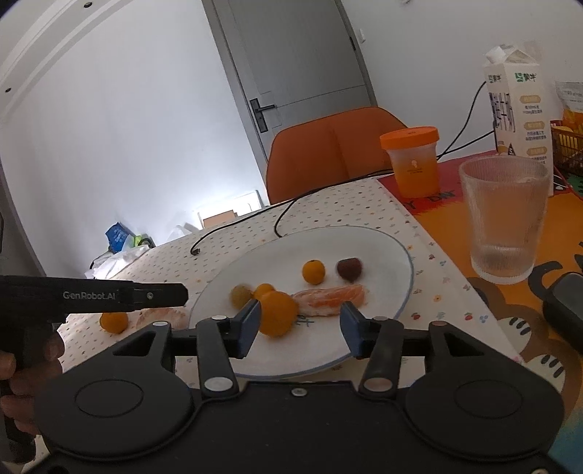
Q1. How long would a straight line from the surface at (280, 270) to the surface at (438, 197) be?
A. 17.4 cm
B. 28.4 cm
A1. B. 28.4 cm

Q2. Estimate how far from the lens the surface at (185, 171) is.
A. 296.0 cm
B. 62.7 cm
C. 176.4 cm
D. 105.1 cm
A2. C. 176.4 cm

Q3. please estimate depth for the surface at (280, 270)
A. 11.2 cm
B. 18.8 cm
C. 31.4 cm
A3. C. 31.4 cm

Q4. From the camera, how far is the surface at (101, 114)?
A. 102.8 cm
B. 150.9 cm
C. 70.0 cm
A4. B. 150.9 cm

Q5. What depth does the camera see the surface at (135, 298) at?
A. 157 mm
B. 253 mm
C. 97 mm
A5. A. 157 mm

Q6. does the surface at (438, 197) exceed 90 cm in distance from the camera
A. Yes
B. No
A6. B. No

